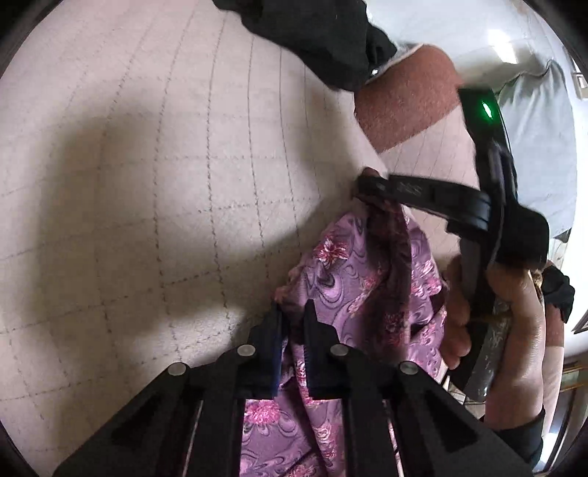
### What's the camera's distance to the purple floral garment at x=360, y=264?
17.7 centimetres

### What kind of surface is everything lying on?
A pale pink quilted surface

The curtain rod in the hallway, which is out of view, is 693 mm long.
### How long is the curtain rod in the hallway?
693 mm

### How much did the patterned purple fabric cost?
I can't tell its price from the photo.

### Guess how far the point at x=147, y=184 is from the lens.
8.6 centimetres

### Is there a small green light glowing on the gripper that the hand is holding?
Yes, a small green light is glowing on it.

